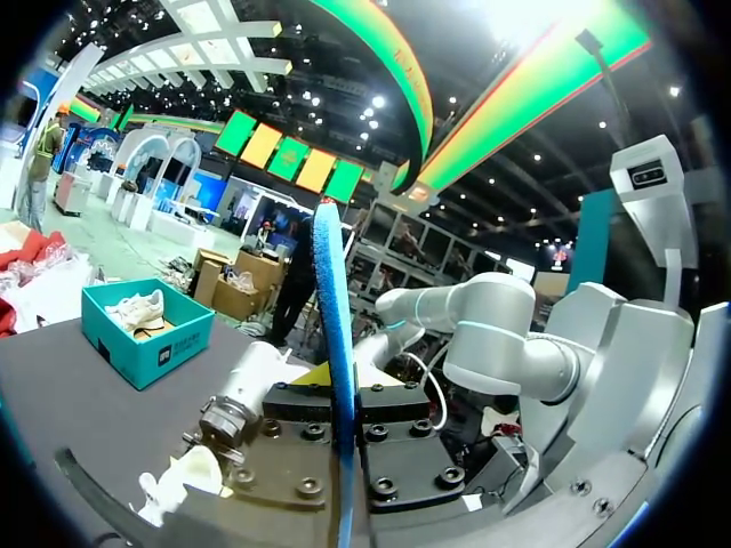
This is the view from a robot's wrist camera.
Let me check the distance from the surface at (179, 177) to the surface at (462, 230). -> Best guess: 8.36 m.
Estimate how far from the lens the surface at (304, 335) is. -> I'd say 3.09 m.
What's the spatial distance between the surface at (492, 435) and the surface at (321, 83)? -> Around 7.06 m, point to point.
